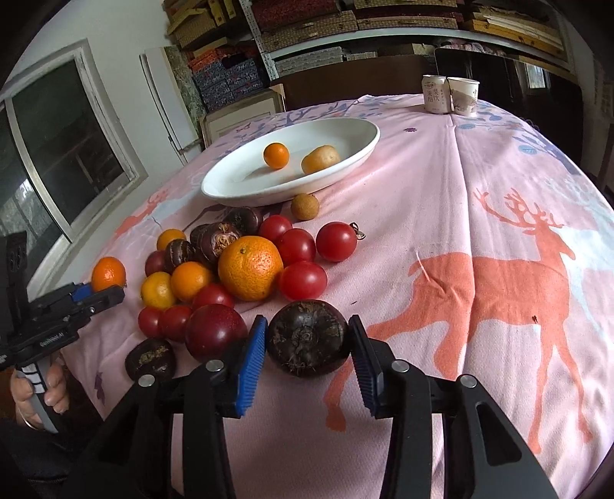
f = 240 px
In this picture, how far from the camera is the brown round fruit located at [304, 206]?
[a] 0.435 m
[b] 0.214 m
[b] 0.214 m
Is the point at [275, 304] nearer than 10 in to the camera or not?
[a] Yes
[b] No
[a] Yes
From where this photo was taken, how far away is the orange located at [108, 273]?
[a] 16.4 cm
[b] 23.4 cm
[a] 16.4 cm
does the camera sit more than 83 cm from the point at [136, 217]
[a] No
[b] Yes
[a] No
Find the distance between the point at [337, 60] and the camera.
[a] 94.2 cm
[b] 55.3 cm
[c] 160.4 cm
[a] 94.2 cm
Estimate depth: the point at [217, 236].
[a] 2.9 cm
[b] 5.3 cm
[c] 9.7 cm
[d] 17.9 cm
[d] 17.9 cm
